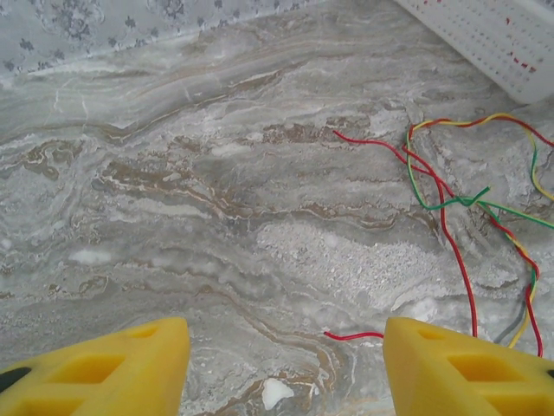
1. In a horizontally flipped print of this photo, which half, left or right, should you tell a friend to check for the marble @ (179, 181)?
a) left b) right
b
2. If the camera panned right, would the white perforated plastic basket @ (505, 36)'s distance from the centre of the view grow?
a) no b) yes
a
